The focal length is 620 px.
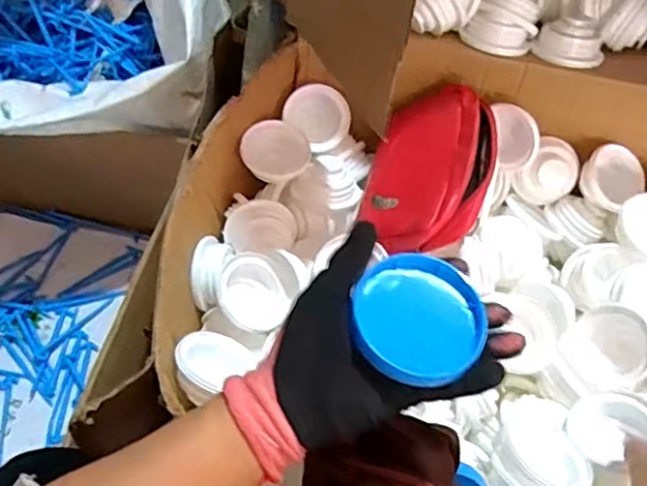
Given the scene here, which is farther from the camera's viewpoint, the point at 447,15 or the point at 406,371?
the point at 447,15

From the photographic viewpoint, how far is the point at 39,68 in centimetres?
86.9

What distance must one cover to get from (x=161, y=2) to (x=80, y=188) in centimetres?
52.7

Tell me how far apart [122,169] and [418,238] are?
2.712 feet

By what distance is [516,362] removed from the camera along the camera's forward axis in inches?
23.59

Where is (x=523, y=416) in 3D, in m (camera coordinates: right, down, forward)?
(0.185, 0.161, 0.574)

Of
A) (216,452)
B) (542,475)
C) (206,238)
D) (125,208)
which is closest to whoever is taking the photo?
(216,452)

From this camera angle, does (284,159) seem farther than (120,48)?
No

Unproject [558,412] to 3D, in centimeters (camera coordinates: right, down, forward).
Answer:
(21.1, 15.2, 55.7)

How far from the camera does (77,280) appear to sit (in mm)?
903

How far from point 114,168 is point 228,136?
2.177 ft

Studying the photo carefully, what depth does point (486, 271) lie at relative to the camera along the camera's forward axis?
602 mm

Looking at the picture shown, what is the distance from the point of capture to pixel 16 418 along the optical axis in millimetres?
826

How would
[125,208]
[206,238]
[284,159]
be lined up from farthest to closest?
[125,208] → [284,159] → [206,238]

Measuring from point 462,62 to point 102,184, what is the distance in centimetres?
81.2

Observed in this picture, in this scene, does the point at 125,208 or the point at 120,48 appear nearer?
the point at 120,48

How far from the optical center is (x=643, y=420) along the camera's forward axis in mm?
520

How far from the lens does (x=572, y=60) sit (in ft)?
2.102

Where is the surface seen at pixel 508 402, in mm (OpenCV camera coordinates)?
(177, 153, 594)

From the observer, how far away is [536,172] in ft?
2.167

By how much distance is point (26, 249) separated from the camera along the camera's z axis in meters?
0.970

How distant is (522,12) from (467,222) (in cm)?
23.9

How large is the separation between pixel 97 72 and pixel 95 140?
13.11 inches
